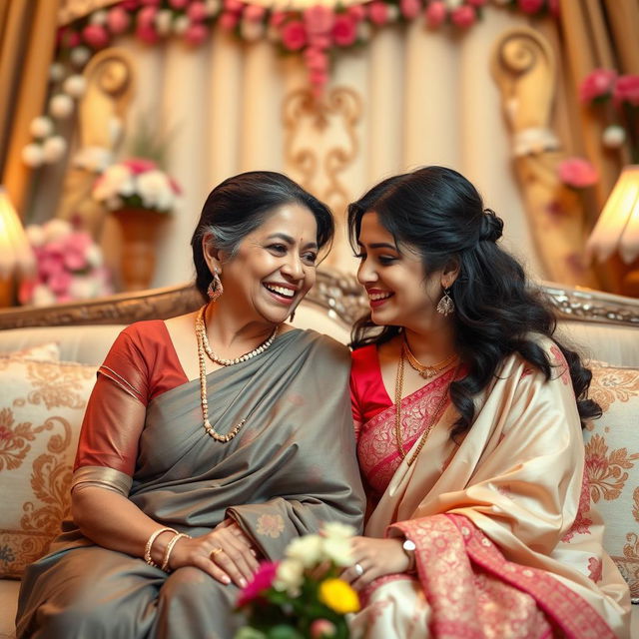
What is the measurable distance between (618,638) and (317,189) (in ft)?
8.58

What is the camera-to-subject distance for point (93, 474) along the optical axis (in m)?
1.93

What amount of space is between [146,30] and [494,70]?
1.73 meters

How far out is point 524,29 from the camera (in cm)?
360

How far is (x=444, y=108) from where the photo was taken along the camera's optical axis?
148 inches

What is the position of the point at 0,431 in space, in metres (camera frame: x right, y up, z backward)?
(-0.94, -0.33, -2.41)

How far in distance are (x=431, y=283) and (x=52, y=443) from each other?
120cm

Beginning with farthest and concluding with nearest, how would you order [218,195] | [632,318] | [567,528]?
1. [632,318]
2. [218,195]
3. [567,528]

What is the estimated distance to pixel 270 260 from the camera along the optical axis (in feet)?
6.88

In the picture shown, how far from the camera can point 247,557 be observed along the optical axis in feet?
5.80

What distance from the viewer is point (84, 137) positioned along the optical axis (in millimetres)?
4094

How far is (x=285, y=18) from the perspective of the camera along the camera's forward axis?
3832 millimetres

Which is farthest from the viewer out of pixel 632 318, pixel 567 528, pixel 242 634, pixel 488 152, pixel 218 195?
pixel 488 152

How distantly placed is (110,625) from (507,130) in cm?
283

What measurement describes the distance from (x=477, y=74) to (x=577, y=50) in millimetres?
446

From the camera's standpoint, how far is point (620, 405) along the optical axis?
7.44ft

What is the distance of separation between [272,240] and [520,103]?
1938 millimetres

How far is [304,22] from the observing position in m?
3.81

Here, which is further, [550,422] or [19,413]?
[19,413]

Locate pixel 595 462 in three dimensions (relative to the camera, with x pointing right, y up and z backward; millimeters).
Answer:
(758, -393, -2236)

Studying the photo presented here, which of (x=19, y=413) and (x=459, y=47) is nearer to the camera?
(x=19, y=413)

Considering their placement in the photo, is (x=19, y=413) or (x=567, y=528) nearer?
(x=567, y=528)

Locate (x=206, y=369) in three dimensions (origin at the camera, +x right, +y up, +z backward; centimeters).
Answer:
(-29, -13, -211)
